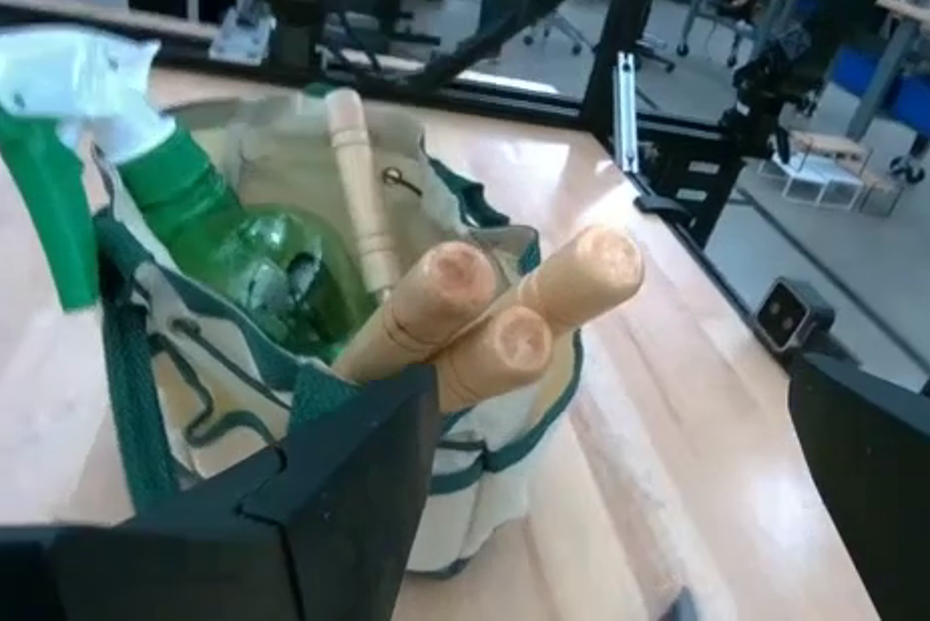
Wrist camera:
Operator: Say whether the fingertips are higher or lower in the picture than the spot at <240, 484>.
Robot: higher
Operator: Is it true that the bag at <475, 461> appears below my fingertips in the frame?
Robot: yes
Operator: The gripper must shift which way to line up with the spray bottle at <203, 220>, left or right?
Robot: left
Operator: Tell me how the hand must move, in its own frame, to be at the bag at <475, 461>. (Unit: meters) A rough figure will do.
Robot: left by 0.03; down by 0.07; forward by 0.07
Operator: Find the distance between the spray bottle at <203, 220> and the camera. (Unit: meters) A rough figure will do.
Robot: 0.22
